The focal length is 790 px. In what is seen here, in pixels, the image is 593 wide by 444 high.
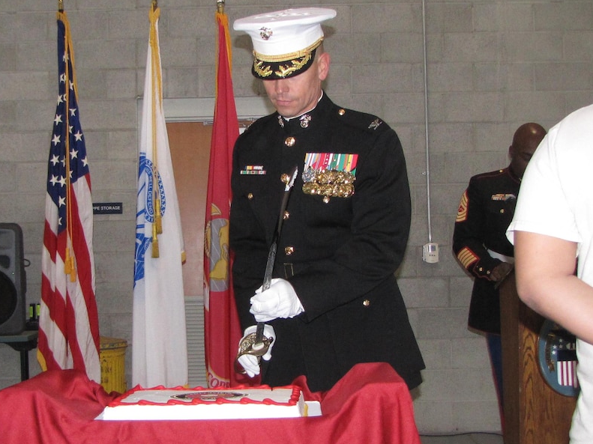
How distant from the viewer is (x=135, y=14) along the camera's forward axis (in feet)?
15.6

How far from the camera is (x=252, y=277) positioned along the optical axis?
2024mm

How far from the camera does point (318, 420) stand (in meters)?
1.20

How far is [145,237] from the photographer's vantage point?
3704mm

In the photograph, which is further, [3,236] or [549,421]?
[3,236]

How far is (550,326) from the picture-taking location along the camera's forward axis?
2987 mm

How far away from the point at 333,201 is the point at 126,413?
2.76 ft

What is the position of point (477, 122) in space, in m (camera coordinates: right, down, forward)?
(1.08, -0.60, 4.90)

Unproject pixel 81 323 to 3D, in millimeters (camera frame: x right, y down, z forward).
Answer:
(-1093, 514, 3953)

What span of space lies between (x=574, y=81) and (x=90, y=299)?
314 cm

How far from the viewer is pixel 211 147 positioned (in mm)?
3548

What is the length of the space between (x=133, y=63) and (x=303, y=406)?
12.6 ft

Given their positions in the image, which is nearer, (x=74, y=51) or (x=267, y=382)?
(x=267, y=382)

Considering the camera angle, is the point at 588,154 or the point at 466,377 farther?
the point at 466,377

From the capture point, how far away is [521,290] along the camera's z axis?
123 cm

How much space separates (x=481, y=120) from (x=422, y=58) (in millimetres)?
518

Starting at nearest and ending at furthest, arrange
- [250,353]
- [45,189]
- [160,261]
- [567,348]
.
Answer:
[250,353] → [567,348] → [160,261] → [45,189]

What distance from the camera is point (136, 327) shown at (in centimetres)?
372

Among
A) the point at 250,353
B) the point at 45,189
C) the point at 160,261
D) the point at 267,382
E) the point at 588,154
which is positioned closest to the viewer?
the point at 588,154

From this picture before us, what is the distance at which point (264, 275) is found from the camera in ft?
6.49

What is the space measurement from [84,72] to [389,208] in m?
3.38

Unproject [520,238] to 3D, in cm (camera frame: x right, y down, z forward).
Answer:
(33, 2, 121)

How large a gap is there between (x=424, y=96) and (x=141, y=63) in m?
1.73
